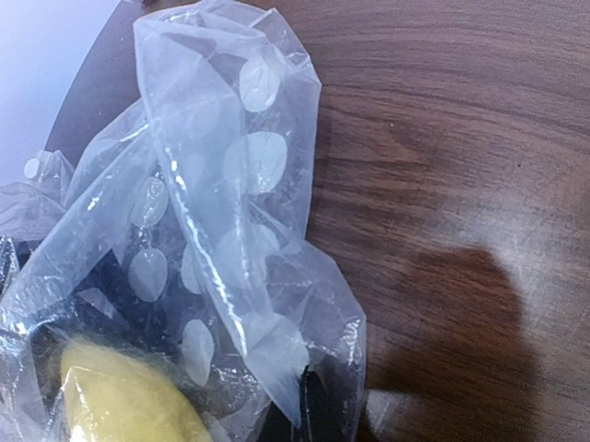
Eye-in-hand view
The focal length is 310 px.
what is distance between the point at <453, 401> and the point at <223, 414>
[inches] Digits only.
3
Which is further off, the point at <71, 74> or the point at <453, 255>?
point at <71, 74>
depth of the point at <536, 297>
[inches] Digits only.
3
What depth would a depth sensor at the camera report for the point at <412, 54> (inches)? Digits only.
4
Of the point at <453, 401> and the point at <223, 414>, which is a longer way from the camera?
point at <223, 414>
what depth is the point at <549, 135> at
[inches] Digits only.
3
